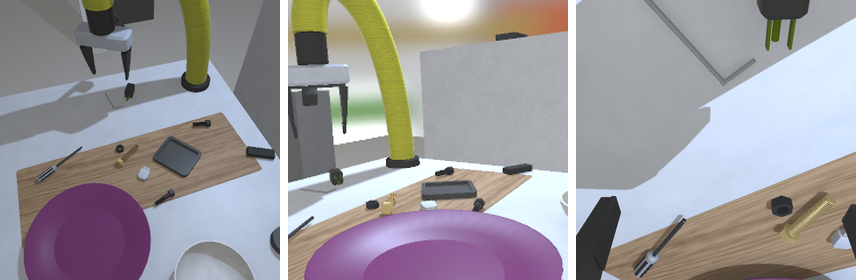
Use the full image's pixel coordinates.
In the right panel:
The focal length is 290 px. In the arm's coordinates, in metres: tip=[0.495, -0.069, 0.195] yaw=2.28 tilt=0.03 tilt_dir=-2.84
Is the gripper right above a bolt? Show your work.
Bolt: at (806, 219)
Spot straight below the gripper: (723, 68)
Offset right in the image: about 0.092 m
Offset up in the image: about -0.157 m
Image right, in the arm's axes = (cos(yaw), sin(yaw)) = (cos(2.28), sin(2.28)) = (-0.651, 0.759)
Image up, in the arm's axes = (-sin(yaw), cos(yaw)) = (-0.759, -0.651)
Move = offset right * image right + offset up * image up = 0.092 * (-0.651, 0.759) + (-0.157) * (-0.759, -0.651) = (0.059, 0.172) m
Target = tip + move = (0.495, -0.069) + (0.059, 0.172) = (0.554, 0.103) m
Distance to move = sqrt(0.059^2 + 0.172^2) = 0.182 m
Lined up (within 0.02 m)? 0.182 >= 0.02, so no
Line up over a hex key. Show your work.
Hex key: at (694, 49)
Spot straight below the gripper: (723, 68)
Offset right in the image: about -0.020 m
Offset up in the image: about 0.013 m
Image right, in the arm's axes = (cos(yaw), sin(yaw)) = (cos(2.28), sin(2.28)) = (-0.651, 0.759)
Image up, in the arm's axes = (-sin(yaw), cos(yaw)) = (-0.759, -0.651)
Move = offset right * image right + offset up * image up = -0.020 * (-0.651, 0.759) + 0.013 * (-0.759, -0.651) = (0.003, -0.024) m
Target = tip + move = (0.495, -0.069) + (0.003, -0.024) = (0.498, -0.093) m
Distance to move = sqrt(0.003^2 + (-0.024)^2) = 0.024 m
Lined up before the move (within 0.02 m)? 0.024 >= 0.02, so no
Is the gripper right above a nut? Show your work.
Nut: at (780, 203)
Spot straight below the gripper: (723, 68)
Offset right in the image: about 0.062 m
Offset up in the image: about -0.136 m
Image right, in the arm's axes = (cos(yaw), sin(yaw)) = (cos(2.28), sin(2.28)) = (-0.651, 0.759)
Image up, in the arm's axes = (-sin(yaw), cos(yaw)) = (-0.759, -0.651)
Move = offset right * image right + offset up * image up = 0.062 * (-0.651, 0.759) + (-0.136) * (-0.759, -0.651) = (0.063, 0.136) m
Target = tip + move = (0.495, -0.069) + (0.063, 0.136) = (0.558, 0.067) m
Distance to move = sqrt(0.063^2 + 0.136^2) = 0.150 m
Lined up (within 0.02 m)? 0.150 >= 0.02, so no
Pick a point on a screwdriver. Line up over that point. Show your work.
Screwdriver: at (653, 253)
Spot straight below the gripper: (723, 68)
Offset right in the image: about -0.070 m
Offset up in the image: about -0.238 m
Image right, in the arm's axes = (cos(yaw), sin(yaw)) = (cos(2.28), sin(2.28)) = (-0.651, 0.759)
Image up, in the arm's axes = (-sin(yaw), cos(yaw)) = (-0.759, -0.651)
Move = offset right * image right + offset up * image up = -0.070 * (-0.651, 0.759) + (-0.238) * (-0.759, -0.651) = (0.226, 0.102) m
Target = tip + move = (0.495, -0.069) + (0.226, 0.102) = (0.721, 0.033) m
Distance to move = sqrt(0.226^2 + 0.102^2) = 0.248 m
Lined up before the move (within 0.02 m)? 0.248 >= 0.02, so no
